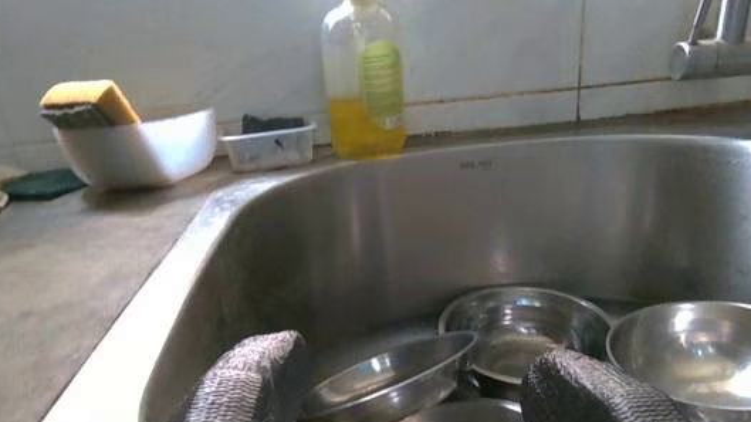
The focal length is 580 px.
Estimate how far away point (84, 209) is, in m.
0.462
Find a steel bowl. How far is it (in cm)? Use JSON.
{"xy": [743, 370], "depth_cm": 44.4}
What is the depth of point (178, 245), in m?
0.351
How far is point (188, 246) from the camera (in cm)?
34.6
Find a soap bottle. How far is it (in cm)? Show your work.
Location: (362, 57)
Opposite edges: (324, 59), (399, 53)
Apparent span = √((399 - 324)² + (59 - 53)²) = 75 px
Real span ≈ 6.7 cm
Distance from the camera = focal length × real span / apparent span = 580 × 6.7 / 75 = 51.8 cm
